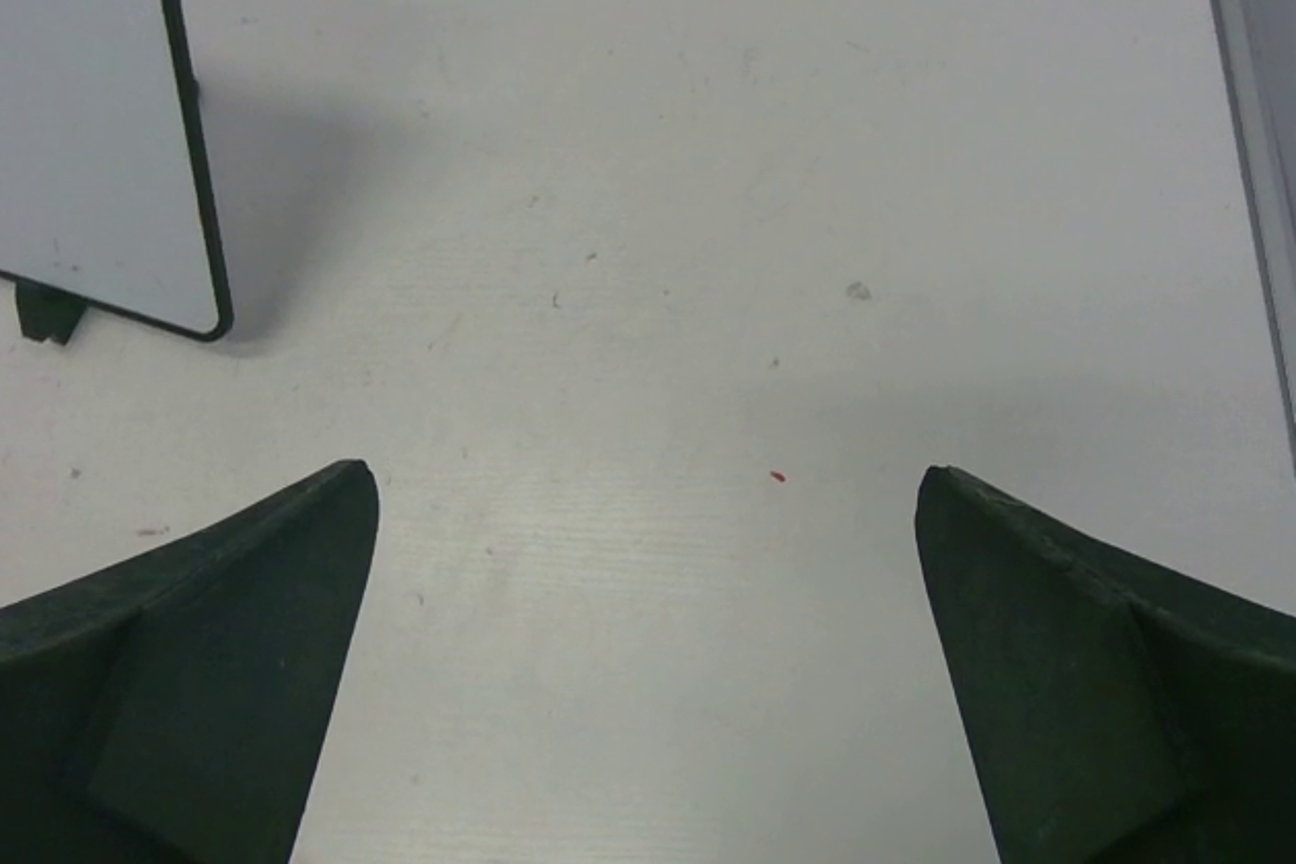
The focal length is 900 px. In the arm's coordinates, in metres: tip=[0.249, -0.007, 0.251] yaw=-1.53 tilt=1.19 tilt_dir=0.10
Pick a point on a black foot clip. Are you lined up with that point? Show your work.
Black foot clip: pixel (48, 307)
Going straight down, the gripper lands at: (735, 592)
Gap right in the image: about -0.347 m
Gap up in the image: about 0.141 m
Image right, in the arm's axes = (cos(yaw), sin(yaw)) = (cos(-1.53), sin(-1.53)) = (0.041, -0.999)
Image up, in the arm's axes = (-sin(yaw), cos(yaw)) = (0.999, 0.041)
Move = gap right * image right + gap up * image up = -0.347 * (0.041, -0.999) + 0.141 * (0.999, 0.041) = (0.127, 0.352) m
New position = tip + move = (0.249, -0.007) + (0.127, 0.352) = (0.376, 0.345) m
Distance to move = sqrt(0.127^2 + 0.352^2) = 0.374 m
Lined up (within 0.02 m)? 0.374 >= 0.02, so no
